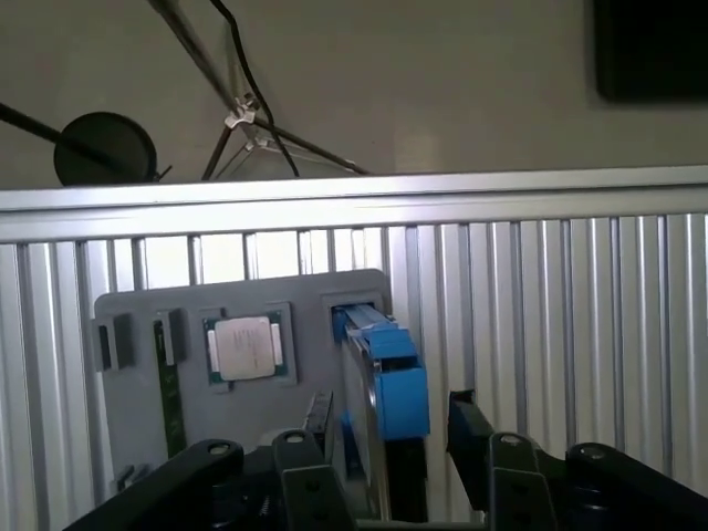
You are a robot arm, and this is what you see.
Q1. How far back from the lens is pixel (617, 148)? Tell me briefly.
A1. The camera sees pixel (617, 148) at a depth of 1.23 m.

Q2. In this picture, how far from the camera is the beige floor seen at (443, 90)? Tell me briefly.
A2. Looking through the camera, the beige floor seen at (443, 90) is about 1.20 m away.

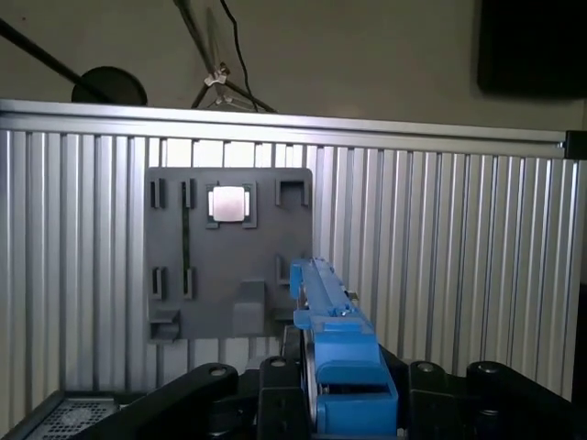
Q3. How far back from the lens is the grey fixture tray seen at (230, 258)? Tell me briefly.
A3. The camera sees the grey fixture tray seen at (230, 258) at a depth of 0.45 m.

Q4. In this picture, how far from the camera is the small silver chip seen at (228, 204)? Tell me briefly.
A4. Looking through the camera, the small silver chip seen at (228, 204) is about 0.44 m away.

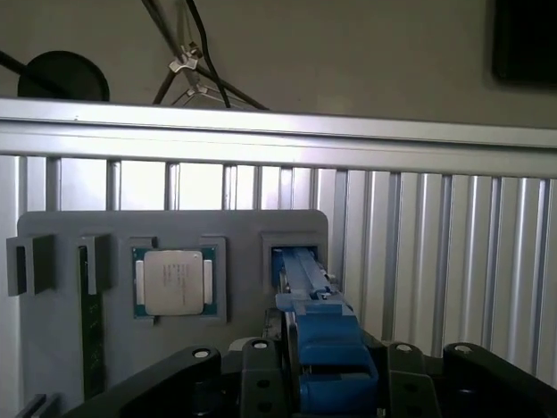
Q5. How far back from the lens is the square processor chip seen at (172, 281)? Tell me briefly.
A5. The camera sees the square processor chip seen at (172, 281) at a depth of 0.22 m.

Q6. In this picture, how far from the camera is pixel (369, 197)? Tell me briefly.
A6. Looking through the camera, pixel (369, 197) is about 0.27 m away.

